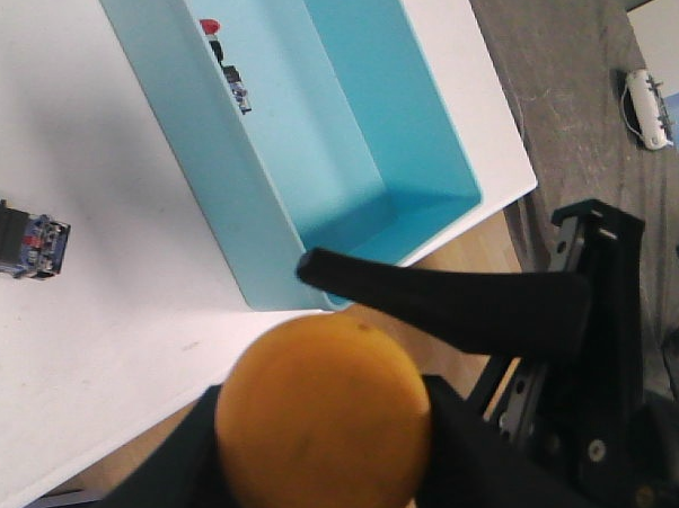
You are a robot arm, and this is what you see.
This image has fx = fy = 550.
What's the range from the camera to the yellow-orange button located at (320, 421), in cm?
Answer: 8.4 cm.
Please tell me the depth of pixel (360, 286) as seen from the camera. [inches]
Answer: 7.0 in.
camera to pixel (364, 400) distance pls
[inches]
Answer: 3.4 in.
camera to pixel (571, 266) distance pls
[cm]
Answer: 18.7 cm.
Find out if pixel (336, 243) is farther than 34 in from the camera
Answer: No.
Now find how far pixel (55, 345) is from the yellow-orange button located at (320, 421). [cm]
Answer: 31.7 cm.
